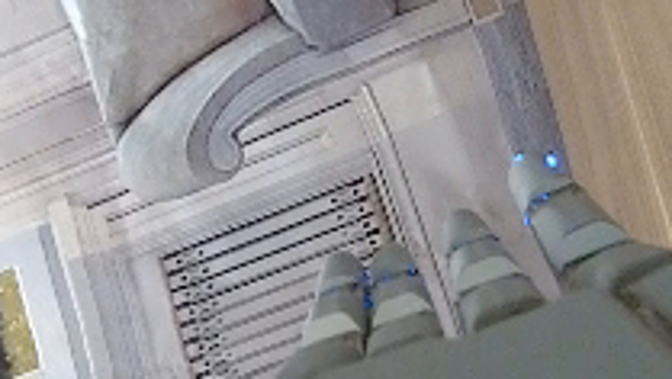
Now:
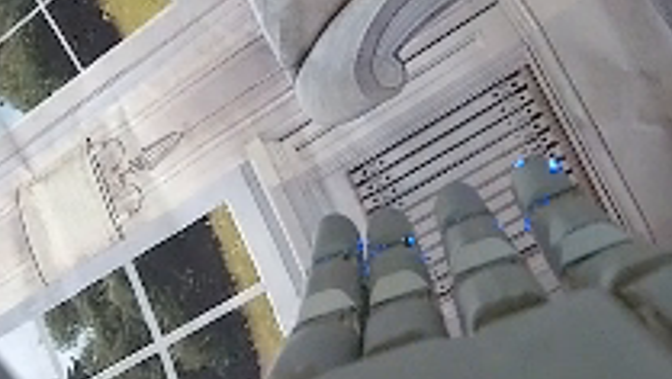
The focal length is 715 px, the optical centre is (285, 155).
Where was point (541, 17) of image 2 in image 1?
[393, 126]
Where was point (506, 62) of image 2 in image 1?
[350, 167]
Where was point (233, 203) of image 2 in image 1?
[22, 271]
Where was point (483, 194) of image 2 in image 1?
[305, 308]
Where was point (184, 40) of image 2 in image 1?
out of view
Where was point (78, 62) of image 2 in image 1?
out of view
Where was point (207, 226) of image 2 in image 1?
out of view
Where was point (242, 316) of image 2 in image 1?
out of view
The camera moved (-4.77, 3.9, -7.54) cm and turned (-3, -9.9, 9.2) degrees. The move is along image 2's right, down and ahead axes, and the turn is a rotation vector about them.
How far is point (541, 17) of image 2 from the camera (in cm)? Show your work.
Same point in image 1: (393, 126)
Lens distortion: small, but non-square pixels can throw off triangulation
Depth: about 61.9 cm
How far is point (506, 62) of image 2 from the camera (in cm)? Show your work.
Same point in image 1: (350, 167)
Lens distortion: small, but non-square pixels can throw off triangulation
Depth: about 63.0 cm
